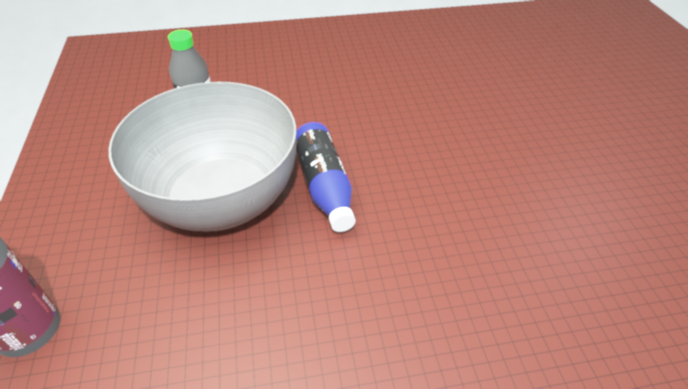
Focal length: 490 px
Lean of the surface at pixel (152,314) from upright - 90°
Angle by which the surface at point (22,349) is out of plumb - 0°
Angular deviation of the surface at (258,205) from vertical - 15°
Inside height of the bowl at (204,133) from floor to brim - 10 cm
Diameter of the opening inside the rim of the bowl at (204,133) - 22 cm
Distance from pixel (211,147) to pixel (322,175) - 19 cm
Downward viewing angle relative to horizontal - 47°
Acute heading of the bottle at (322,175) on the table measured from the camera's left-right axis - 74°
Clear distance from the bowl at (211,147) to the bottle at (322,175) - 2 cm
